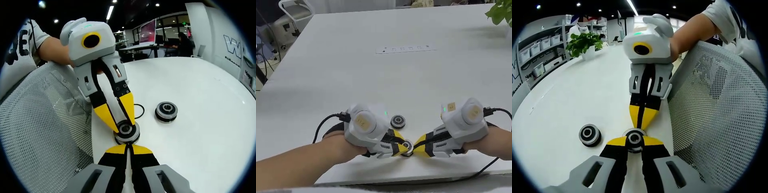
### How far away does the small metal wheel at (126,131) sit from the point where this was shot?
1: 4.8 inches
2: 19.0 inches
3: 9.5 inches
4: 38.0 inches
1

### Work out how far the spot at (162,127) is from the spot at (123,43).
1: 594.4 inches
2: 166.3 inches
3: 314.4 inches
4: 88.0 inches
2

### Looking at this photo, what's the depth of the spot at (94,33)?
1: 2.8 inches
2: 5.2 inches
1

### Let me know the depth of the spot at (173,61).
1: 6.7 inches
2: 19.1 inches
3: 11.3 inches
2

### Find the real distance, not the image one, between the spot at (173,61) and the small metal wheel at (126,131).
1: 47.5 inches
2: 22.9 inches
2

### How far from the spot at (106,44) is the spot at (130,44)?
1: 204.0 inches
2: 130.8 inches
1

